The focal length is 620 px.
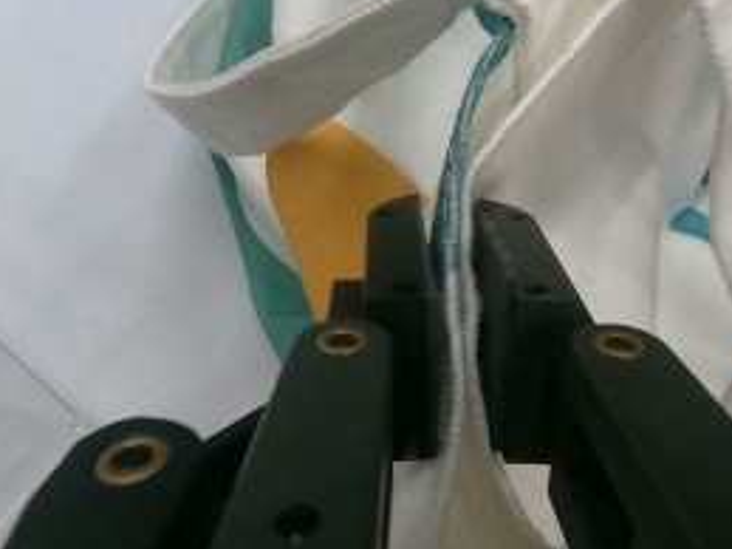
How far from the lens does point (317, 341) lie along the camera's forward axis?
7.8 centimetres

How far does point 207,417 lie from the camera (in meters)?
0.19

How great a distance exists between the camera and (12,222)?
21.7cm

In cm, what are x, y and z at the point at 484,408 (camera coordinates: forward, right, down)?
(8.7, 1.7, 1.9)

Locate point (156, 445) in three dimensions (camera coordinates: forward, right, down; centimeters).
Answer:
(6.3, -2.1, 1.7)

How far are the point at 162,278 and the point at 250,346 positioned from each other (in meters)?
0.04

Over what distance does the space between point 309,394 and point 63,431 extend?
0.15 m

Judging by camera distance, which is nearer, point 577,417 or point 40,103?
point 577,417

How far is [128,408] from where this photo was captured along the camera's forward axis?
19.5 cm

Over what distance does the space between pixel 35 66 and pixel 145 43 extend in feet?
0.14

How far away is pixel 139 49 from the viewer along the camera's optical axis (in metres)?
0.24

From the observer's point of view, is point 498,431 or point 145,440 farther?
point 498,431

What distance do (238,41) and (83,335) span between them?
11.3cm

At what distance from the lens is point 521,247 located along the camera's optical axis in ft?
0.30

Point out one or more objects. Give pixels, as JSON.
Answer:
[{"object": "teal-stitched hem", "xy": [456, 230]}]

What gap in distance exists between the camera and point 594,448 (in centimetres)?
6.6

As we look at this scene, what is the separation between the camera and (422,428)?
8.6 cm
